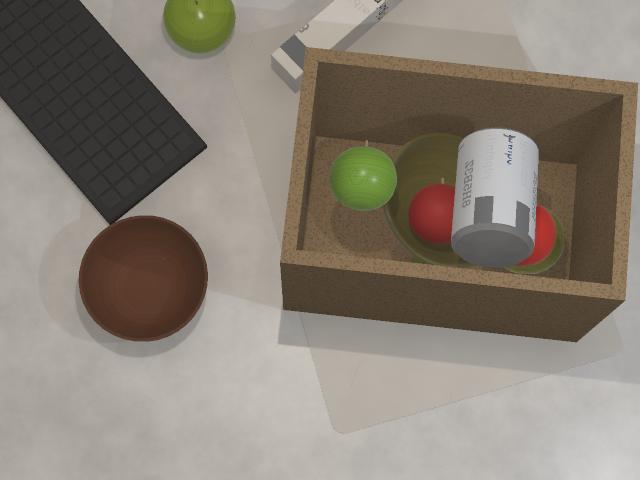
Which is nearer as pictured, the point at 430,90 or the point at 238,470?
the point at 430,90

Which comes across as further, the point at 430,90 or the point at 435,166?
the point at 435,166

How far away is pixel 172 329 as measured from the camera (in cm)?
138.1

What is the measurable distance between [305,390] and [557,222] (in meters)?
0.302

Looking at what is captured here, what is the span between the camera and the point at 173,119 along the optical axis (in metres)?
1.447

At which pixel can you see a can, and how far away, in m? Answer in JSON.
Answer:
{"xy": [495, 197], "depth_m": 1.223}

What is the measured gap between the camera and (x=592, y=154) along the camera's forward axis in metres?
1.367

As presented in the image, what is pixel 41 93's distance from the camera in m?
1.452

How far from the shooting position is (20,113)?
57.06 inches

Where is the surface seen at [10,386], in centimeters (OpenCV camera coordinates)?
(-31.1, 14.7, 139.6)

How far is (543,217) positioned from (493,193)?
0.093 meters

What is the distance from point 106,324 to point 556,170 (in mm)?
490

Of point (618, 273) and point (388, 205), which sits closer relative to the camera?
point (618, 273)

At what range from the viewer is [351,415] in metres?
1.392

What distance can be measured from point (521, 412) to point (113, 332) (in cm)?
41.5

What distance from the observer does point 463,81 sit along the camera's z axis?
1255 mm

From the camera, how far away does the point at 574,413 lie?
1396 mm

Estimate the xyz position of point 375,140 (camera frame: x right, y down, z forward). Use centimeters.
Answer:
(5.8, -10.4, 144.9)
